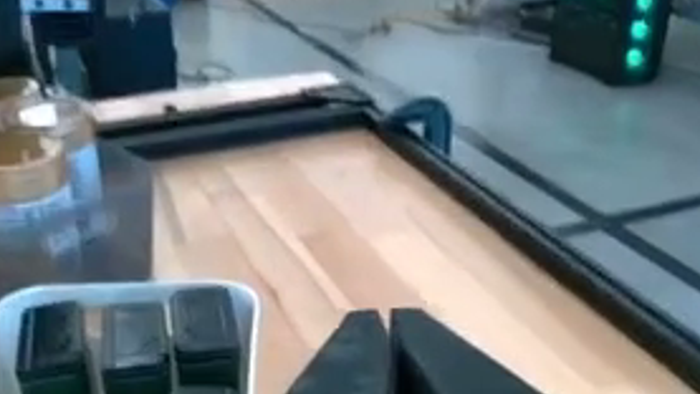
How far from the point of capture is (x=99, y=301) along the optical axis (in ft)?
1.374

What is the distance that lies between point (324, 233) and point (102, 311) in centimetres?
27.0

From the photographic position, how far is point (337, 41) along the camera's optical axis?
12.934 ft

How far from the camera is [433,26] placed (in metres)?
4.185

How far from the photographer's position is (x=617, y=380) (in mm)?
491

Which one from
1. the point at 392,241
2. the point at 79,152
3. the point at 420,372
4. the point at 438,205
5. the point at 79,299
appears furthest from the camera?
the point at 438,205

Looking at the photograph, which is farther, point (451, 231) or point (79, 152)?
point (451, 231)

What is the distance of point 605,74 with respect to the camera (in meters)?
3.541

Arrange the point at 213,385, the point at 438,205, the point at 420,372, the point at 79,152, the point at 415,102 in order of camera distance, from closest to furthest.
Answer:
the point at 420,372
the point at 213,385
the point at 79,152
the point at 438,205
the point at 415,102

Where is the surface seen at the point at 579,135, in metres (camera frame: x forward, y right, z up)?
(3.055, 0.829, 0.223)

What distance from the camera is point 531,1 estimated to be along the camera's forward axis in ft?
13.760

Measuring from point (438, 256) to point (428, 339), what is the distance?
520 millimetres

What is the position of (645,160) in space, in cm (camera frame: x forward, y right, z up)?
(288.2, 100.4, 12.4)

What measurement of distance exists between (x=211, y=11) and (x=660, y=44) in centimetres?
214.8

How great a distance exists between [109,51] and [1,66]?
175.3cm

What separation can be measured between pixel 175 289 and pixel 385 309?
0.171 meters

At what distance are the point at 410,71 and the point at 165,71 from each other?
1.543m

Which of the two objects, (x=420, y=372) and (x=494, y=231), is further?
(x=494, y=231)

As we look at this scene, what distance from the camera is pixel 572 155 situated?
9.483 feet

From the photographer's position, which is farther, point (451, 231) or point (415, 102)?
point (415, 102)

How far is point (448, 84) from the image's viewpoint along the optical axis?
3499 millimetres

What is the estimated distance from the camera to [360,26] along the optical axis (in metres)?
4.014

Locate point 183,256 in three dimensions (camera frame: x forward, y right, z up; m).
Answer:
(0.600, -0.124, -0.044)
